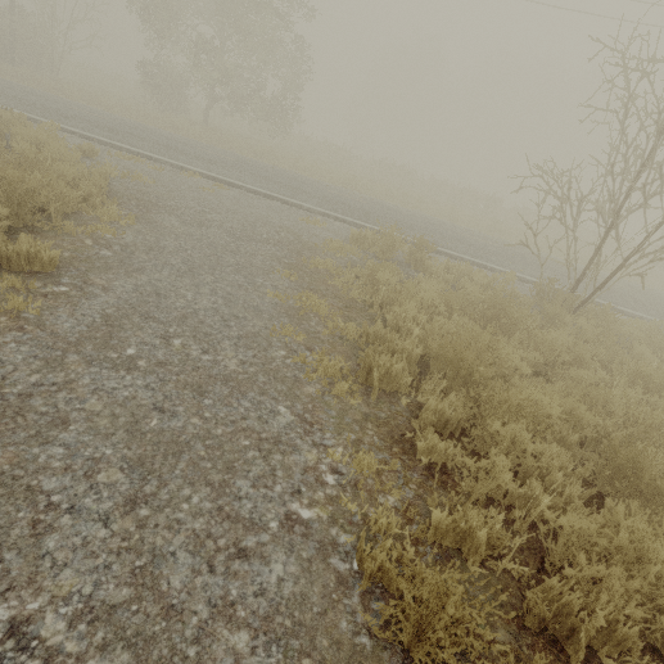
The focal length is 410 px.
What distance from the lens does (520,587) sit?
2.76m

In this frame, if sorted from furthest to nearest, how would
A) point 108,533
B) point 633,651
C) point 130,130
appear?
point 130,130
point 633,651
point 108,533

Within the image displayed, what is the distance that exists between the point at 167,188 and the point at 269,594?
9.22 meters

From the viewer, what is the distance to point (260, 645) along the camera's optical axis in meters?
2.07

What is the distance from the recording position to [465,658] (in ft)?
7.44

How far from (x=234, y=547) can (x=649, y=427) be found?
14.5ft

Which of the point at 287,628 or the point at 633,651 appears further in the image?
the point at 633,651

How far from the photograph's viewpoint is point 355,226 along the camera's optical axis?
11414 mm

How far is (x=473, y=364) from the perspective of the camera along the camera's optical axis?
4.38 meters

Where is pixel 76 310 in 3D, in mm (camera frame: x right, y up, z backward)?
(-2628, 227, -4315)

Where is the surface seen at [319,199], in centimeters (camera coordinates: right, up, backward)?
(-38, 410, -1271)

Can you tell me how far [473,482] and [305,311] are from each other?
10.7 ft

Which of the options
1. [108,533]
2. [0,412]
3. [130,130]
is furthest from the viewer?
[130,130]

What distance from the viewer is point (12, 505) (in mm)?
2373

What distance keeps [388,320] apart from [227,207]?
5457 mm

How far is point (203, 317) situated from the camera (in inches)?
193

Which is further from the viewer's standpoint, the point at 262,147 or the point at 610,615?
the point at 262,147

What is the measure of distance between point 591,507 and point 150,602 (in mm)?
3663

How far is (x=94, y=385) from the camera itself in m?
3.40

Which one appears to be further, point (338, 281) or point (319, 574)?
point (338, 281)

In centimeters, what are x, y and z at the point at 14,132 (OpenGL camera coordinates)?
(-628, 395, -831)

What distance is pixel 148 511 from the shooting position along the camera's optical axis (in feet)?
8.37
